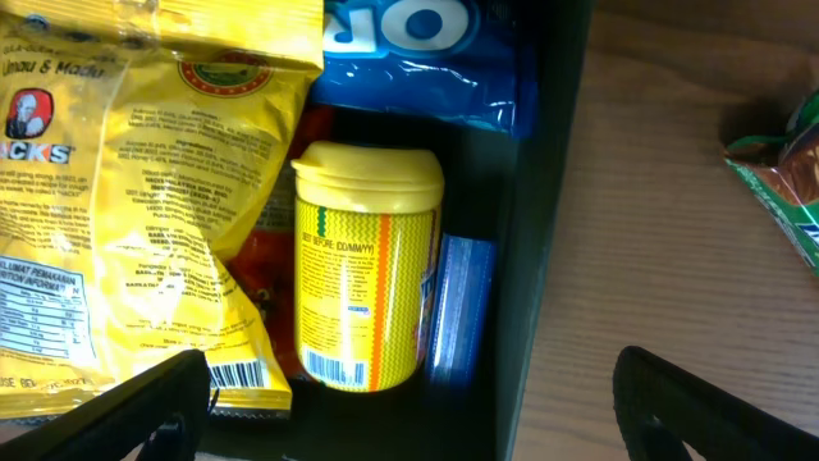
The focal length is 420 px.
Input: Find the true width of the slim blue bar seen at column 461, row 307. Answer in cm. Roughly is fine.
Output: 2 centimeters
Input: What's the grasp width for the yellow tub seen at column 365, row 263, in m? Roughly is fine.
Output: Just about 0.05 meters.
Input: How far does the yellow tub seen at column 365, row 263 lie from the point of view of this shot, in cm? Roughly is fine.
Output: I'd say 14 centimeters.
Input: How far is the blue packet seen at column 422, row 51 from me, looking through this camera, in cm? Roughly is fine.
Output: 14 centimeters.
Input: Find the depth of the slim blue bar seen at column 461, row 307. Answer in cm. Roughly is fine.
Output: Looks like 16 centimeters.
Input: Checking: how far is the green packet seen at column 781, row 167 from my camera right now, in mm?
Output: 155 millimeters or so.
